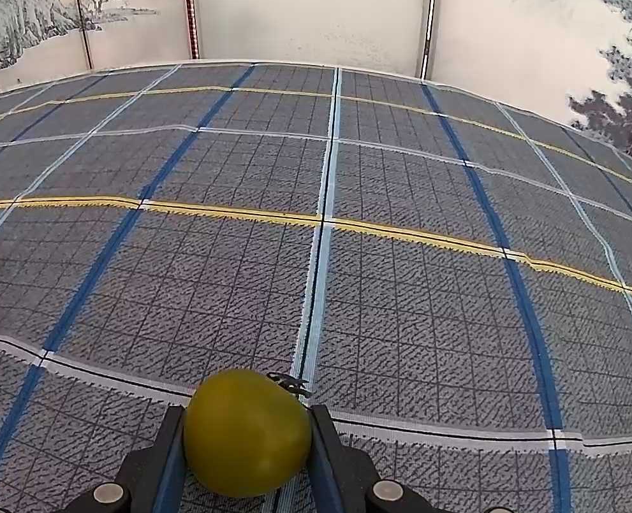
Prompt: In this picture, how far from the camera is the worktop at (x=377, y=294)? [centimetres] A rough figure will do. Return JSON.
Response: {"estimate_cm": 17}

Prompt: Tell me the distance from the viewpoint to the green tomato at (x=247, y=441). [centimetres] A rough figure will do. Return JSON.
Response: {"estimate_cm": 9}

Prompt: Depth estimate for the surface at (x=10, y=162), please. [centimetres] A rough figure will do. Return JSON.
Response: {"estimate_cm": 26}

